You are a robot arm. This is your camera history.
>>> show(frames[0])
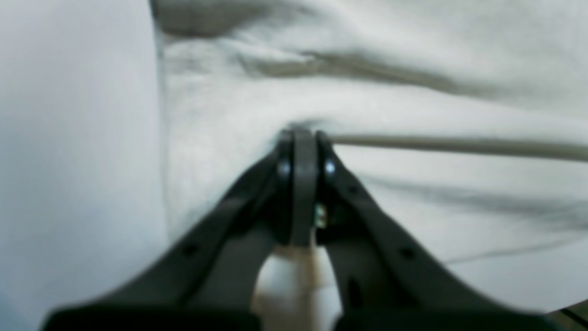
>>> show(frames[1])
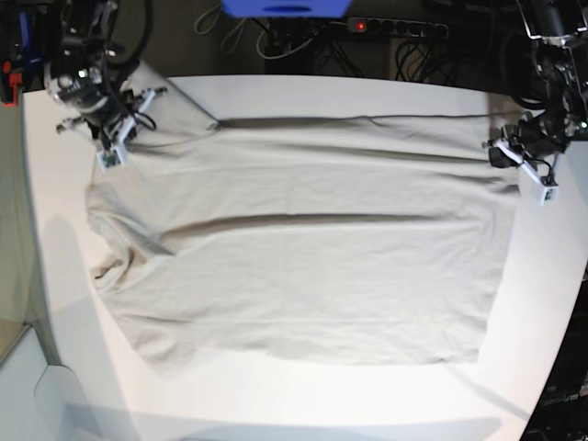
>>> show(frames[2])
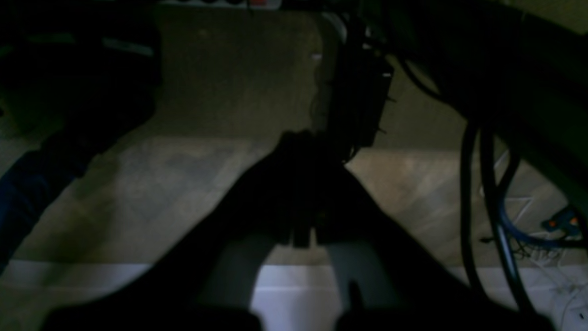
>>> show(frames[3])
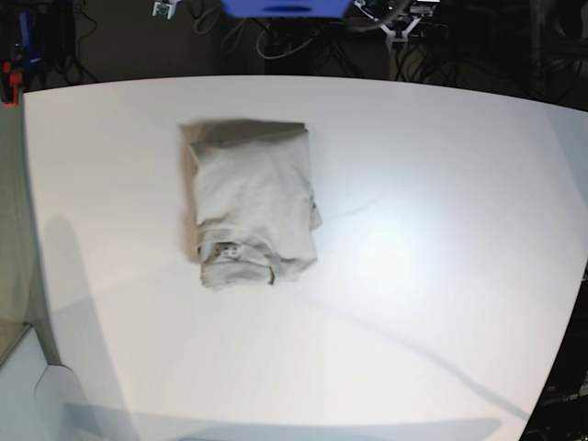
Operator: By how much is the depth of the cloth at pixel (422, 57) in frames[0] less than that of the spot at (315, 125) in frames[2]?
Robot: 52.4 centimeters
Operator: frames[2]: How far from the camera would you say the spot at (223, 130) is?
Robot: 65.9 centimeters
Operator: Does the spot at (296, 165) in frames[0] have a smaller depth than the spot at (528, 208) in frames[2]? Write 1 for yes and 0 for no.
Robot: 1
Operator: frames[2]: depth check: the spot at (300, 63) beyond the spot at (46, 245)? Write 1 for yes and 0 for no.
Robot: 0
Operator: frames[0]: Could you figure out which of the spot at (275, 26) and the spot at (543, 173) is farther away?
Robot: the spot at (543, 173)
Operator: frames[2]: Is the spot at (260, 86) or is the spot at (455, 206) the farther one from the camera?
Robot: the spot at (455, 206)
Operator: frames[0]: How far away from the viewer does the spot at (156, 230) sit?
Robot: 11.6 centimeters
